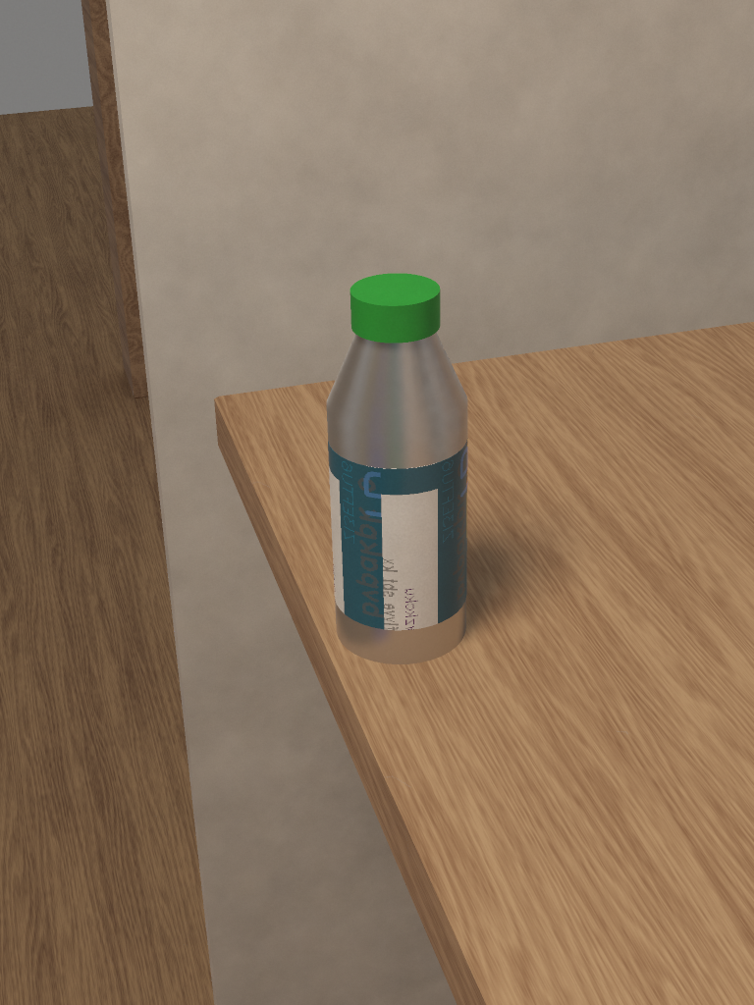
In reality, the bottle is 4.8 cm wide.
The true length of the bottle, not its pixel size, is 14.0 cm.
